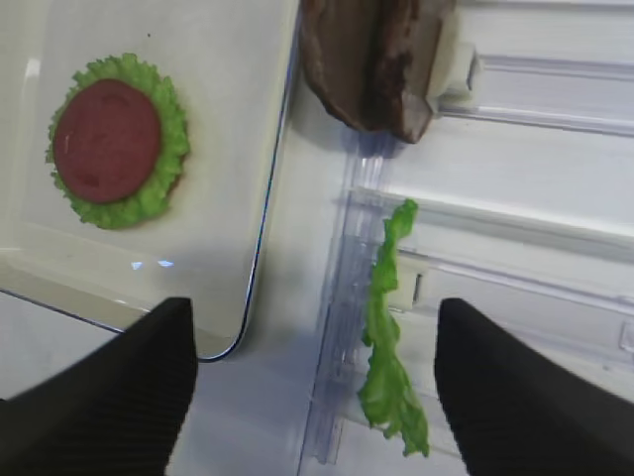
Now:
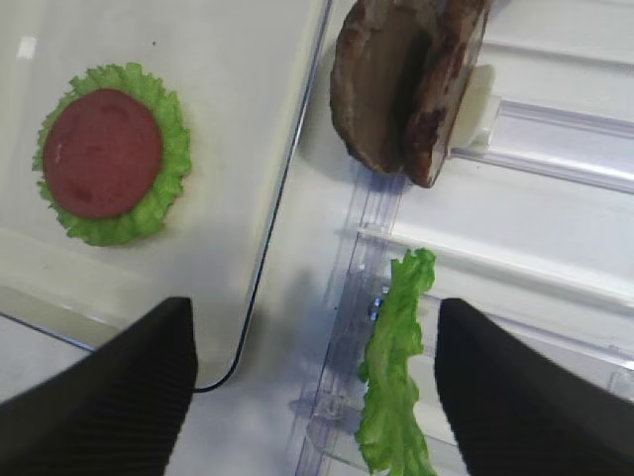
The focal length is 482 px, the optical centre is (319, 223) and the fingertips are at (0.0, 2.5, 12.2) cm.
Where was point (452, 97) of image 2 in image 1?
[416, 41]
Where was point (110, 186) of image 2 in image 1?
[115, 171]
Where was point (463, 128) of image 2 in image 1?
[438, 78]
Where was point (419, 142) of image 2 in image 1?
[387, 88]
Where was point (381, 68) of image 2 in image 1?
[349, 23]
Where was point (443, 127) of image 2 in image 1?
[412, 73]
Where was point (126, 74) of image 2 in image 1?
[123, 64]
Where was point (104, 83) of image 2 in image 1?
[103, 75]
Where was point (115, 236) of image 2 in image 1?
[124, 218]
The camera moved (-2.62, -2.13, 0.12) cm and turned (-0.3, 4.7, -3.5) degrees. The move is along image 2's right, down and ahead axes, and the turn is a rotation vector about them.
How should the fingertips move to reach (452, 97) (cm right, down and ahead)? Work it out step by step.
Same point in image 1: (416, 41)
Lens distortion: small
With the camera's turn undone = (416, 41) rotated by (0.3, -4.7, 3.5) degrees = (386, 46)
Parallax in x = 386 − 452 = -66 px
Pixels from centre = 386 − 319 = 67 px
Depth = (focal length × move right − pixels from centre × move ahead) ÷ parallax = (482 × (-2.62) − 67 × 0.12) ÷ (-66) = (-1262.84 − 8.04) ÷ (-66) = -1270.88 ÷ (-66) = 19.3 cm
Right of the camera = (x − centre x) × depth ÷ focal length = (452 − 319) × 19.3 ÷ 482 = 5.3 cm
Down from the camera = (y − centre y) × depth ÷ focal length = (97 − 223) × 19.3 ÷ 482 = -5.0 cm
From the fingertips = (right, down, depth) − fingertips = (5.3, -5.0, 19.3) − (0.0, 2.5, 12.2) = (5.3, -7.5, 7.1) cm
Between the fingers? no
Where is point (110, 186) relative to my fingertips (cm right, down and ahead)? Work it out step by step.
Same point in image 1: (115, 171)
Lens distortion: small
With the camera's turn undone = (115, 171) rotated by (0.3, -4.7, 3.5) degrees = (70, 152)
Parallax in x = 70 − 110 = -40 px
Pixels from centre = 70 − 319 = -249 px
Depth = (focal length × move right − pixels from centre × move ahead) ÷ parallax = (482 × (-2.62) − (-249) × 0.12) ÷ (-40) = (-1262.84 − (-29.88)) ÷ (-40) = -1232.96 ÷ (-40) = 30.8 cm
Right of the camera = (x − centre x) × depth ÷ focal length = (110 − 319) × 30.8 ÷ 482 = -13.4 cm
Down from the camera = (y − centre y) × depth ÷ focal length = (186 − 223) × 30.8 ÷ 482 = -2.4 cm
From the fingertips = (right, down, depth) − fingertips = (-13.4, -2.4, 30.8) − (0.0, 2.5, 12.2) = (-13.4, -4.9, 18.6) cm
Between the fingers? no
